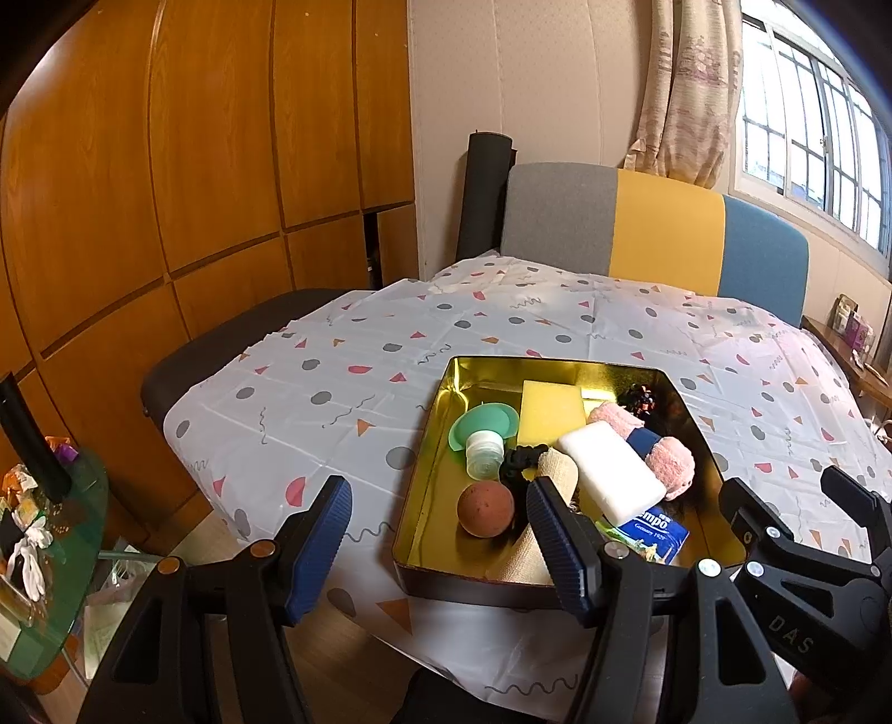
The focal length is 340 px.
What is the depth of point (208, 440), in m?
0.374
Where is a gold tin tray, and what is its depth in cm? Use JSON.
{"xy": [430, 490], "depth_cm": 30.8}
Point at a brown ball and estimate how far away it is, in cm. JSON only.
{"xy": [485, 508], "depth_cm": 23.1}
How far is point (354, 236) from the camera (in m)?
1.141
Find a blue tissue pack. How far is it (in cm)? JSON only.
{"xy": [658, 529], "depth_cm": 21.3}
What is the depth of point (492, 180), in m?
1.077
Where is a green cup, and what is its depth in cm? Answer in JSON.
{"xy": [485, 429], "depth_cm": 32.2}
